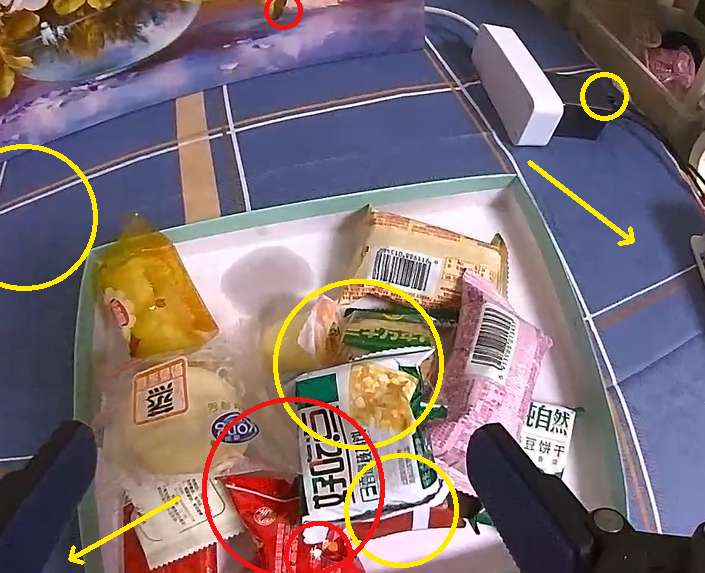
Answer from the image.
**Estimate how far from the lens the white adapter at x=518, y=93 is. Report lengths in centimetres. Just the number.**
31.1

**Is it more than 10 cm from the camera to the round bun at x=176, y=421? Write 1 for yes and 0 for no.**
1

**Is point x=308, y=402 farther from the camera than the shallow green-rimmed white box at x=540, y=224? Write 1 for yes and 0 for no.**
0

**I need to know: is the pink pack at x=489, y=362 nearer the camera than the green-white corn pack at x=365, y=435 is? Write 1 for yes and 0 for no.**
0

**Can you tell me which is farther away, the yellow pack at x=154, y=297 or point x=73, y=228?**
point x=73, y=228

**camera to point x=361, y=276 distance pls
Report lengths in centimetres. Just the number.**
24.8

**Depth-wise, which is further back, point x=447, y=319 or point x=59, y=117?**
point x=59, y=117

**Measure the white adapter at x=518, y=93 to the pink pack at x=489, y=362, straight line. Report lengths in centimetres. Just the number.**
22.6

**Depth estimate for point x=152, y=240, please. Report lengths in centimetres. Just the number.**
24.2

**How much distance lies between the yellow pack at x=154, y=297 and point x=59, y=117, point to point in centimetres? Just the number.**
25.3

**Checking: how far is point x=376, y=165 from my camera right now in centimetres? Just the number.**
32.2

